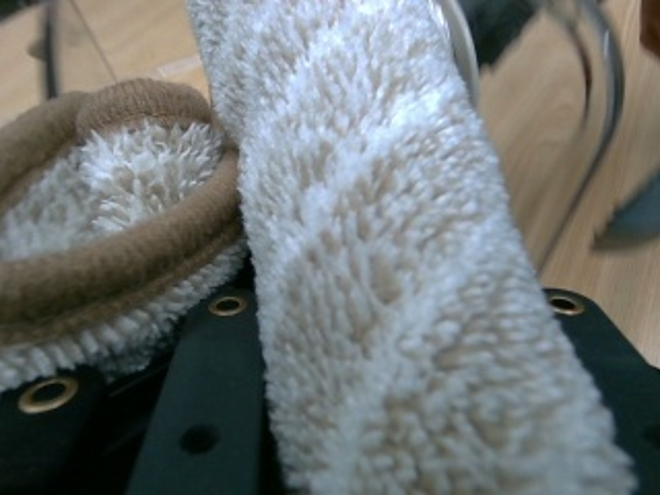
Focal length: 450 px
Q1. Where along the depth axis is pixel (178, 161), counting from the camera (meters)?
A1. 0.097 meters.

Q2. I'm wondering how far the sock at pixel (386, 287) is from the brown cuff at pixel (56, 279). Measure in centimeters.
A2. 5.3 centimeters.

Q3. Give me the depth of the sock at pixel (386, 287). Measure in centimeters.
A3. 6.3 centimeters.

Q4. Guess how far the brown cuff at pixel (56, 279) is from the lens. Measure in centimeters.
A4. 7.3 centimeters.

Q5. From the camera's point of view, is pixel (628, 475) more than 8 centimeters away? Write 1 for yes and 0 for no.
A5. 0

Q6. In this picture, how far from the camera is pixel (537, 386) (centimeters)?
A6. 5.4 centimeters.

